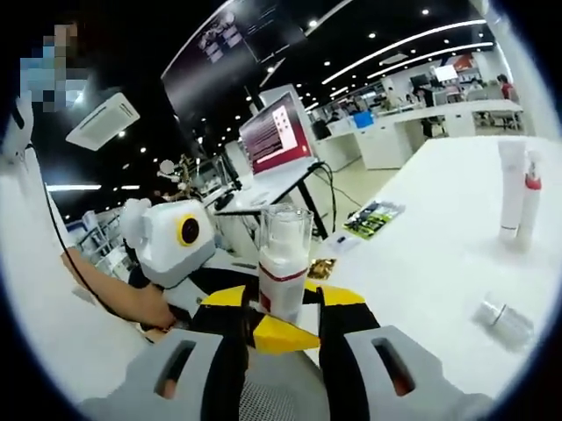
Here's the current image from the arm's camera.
Question: What depth does the camera see point <414, 122> at in feet? Roughly is fine.
Answer: It's 8 feet away.

Question: What is the Euclidean distance between point <363, 57> and point <313, 125> in feet? Roughly is fine.
Answer: 10 feet or so.

Question: Not the pixel distance, the real one: how far is point <414, 122> from point <355, 160> in feet? Roughly is fine.
Answer: Just about 5 feet.

Question: distance from camera to point <197, 111> in feet? Roughly is fine.
Answer: Somewhere near 2 feet.

Question: Need depth of point <274, 152> from the camera. In feet, please. Roughly is fine.
Answer: 2 feet.

Question: Need depth of point <355, 160> from the camera. In feet, please. Roughly is fine.
Answer: The camera is 12 feet from point <355, 160>.

